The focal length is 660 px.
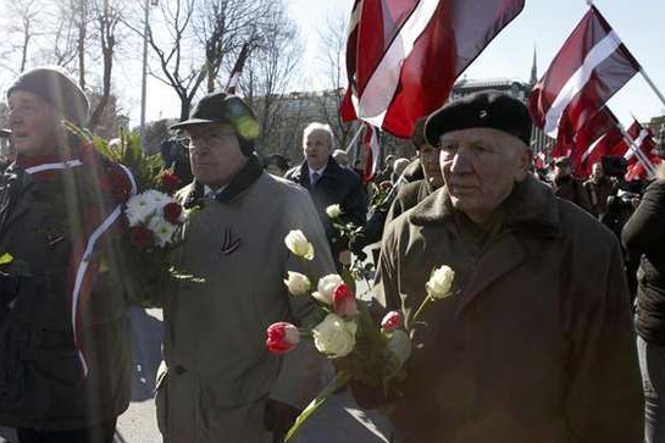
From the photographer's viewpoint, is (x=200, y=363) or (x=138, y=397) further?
(x=138, y=397)

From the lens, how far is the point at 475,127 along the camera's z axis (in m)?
2.05

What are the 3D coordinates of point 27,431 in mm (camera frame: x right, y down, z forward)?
(-1238, 852, 2634)

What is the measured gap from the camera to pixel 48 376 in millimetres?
2562

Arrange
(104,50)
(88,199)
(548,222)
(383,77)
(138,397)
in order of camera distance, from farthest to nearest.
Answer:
(104,50) → (138,397) → (383,77) → (88,199) → (548,222)

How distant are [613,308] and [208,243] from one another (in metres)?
1.54

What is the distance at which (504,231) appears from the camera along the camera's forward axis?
2026 mm

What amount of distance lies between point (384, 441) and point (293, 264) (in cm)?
268

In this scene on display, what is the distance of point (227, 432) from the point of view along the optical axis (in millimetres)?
2554

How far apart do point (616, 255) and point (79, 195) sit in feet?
6.27

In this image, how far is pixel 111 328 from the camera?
2.71m

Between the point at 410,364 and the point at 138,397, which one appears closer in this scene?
the point at 410,364

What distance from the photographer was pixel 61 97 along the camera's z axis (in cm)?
271

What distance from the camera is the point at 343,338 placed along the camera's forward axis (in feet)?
5.56

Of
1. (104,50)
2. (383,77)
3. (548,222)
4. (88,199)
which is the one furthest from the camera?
(104,50)

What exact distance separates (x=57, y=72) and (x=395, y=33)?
58.4 inches

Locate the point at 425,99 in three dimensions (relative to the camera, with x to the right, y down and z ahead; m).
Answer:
(0.40, -0.53, 2.85)

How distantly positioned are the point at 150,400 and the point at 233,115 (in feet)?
11.4

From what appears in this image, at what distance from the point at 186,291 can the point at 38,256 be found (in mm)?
591

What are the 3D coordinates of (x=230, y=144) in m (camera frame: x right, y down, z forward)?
(-0.43, -0.32, 2.75)

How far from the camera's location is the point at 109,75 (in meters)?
30.1

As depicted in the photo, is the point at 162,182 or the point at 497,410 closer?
the point at 497,410

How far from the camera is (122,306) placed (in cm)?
268
